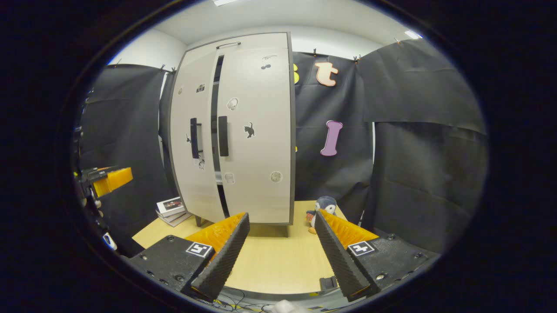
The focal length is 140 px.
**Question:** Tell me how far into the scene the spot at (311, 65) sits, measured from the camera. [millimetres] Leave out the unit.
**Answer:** 848

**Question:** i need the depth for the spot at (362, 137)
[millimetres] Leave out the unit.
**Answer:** 953

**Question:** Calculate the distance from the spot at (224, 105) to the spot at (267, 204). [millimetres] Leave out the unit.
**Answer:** 446

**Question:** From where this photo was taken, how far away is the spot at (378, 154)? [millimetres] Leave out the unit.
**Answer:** 819

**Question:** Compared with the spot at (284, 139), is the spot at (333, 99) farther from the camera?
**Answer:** Yes

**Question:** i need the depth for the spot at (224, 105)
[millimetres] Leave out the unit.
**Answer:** 425

